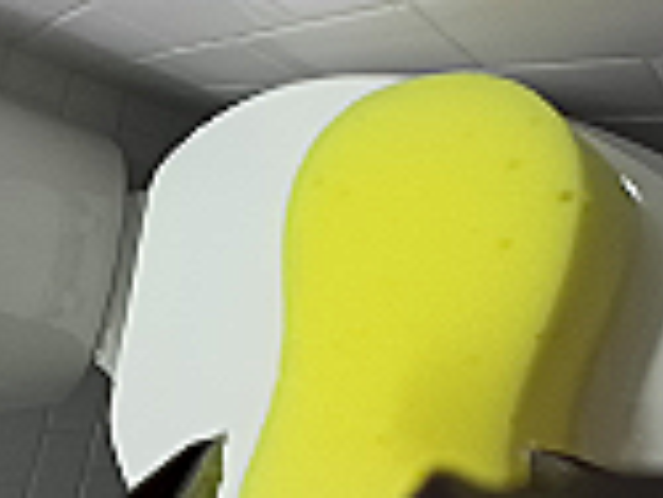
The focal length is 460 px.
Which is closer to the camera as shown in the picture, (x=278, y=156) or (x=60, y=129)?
(x=278, y=156)

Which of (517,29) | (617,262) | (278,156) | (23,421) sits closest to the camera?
(617,262)

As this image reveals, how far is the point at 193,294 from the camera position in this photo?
35.6 cm

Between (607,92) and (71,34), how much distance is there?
1.505 feet

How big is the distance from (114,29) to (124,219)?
0.706ft

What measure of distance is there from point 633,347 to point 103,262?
19.62 inches

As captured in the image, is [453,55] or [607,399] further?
[453,55]

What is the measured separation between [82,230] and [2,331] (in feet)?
0.424

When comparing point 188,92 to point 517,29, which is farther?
point 188,92

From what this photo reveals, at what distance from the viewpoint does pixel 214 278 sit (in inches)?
13.44

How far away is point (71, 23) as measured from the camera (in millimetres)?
409

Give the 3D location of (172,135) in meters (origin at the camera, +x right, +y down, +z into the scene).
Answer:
(-0.245, -0.175, 0.695)

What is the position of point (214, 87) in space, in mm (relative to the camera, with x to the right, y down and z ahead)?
(-126, -174, 490)

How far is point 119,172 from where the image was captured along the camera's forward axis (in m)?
0.530

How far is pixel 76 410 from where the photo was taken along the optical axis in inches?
27.21

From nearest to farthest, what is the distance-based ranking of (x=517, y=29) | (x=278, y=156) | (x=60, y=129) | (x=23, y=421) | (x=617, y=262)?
(x=617, y=262) < (x=517, y=29) < (x=278, y=156) < (x=60, y=129) < (x=23, y=421)

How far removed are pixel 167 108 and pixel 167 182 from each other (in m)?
0.316

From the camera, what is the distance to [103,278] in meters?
0.511

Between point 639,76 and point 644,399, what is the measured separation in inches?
6.80

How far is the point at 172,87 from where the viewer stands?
53.8 centimetres

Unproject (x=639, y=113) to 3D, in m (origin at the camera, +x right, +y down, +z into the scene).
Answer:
(0.183, -0.081, 0.292)

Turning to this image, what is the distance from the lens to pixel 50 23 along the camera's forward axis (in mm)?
424

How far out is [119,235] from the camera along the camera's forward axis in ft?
1.706
